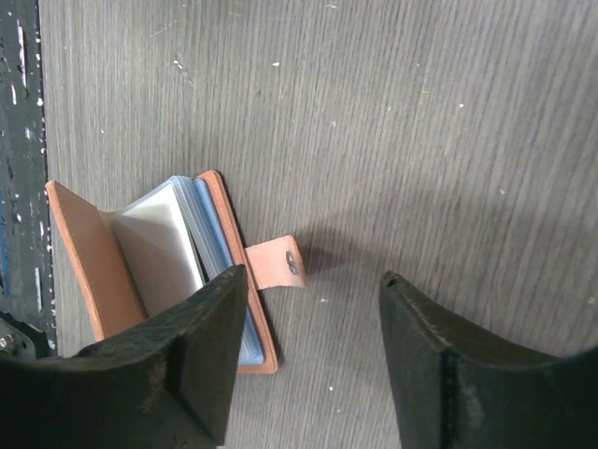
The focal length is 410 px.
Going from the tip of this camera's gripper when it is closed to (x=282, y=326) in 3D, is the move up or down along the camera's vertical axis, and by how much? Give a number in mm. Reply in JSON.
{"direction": "down", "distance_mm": 30}

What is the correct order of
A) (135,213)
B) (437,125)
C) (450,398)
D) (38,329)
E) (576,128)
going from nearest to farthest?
1. (450,398)
2. (576,128)
3. (437,125)
4. (135,213)
5. (38,329)

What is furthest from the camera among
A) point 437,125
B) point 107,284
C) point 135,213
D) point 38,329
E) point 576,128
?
point 38,329

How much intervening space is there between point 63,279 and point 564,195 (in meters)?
0.309

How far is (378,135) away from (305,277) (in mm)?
70

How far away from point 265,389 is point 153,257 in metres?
0.090

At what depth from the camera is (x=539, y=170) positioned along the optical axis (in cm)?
12.8

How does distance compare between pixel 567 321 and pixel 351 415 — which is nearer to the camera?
pixel 567 321

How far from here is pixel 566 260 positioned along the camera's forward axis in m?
0.129

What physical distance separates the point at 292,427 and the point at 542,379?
191 mm

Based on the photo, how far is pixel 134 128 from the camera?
0.224m

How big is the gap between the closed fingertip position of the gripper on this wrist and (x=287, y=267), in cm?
3.1

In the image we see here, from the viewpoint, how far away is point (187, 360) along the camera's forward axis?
7.8cm

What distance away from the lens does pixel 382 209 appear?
159 mm

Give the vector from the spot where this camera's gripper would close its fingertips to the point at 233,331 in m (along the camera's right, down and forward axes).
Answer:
(-0.024, 0.011, -0.030)

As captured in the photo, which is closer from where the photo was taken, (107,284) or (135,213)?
(107,284)

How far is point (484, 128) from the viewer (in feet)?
0.439

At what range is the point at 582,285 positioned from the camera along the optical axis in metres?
0.128

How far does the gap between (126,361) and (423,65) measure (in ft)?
0.423

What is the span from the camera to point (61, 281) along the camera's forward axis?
0.297 meters

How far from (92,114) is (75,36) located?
0.141 feet

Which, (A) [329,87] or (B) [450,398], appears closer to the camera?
(B) [450,398]

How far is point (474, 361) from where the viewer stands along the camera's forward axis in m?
0.063

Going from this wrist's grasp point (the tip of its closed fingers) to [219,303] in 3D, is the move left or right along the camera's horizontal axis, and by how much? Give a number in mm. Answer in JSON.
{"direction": "left", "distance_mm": 26}

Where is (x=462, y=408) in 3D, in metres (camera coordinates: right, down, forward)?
(0.025, 0.028, 0.059)

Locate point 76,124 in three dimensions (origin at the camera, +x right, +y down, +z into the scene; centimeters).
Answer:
(-13.4, -6.0, 25.0)

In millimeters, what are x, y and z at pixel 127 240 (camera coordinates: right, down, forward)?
(-90, 9, 217)
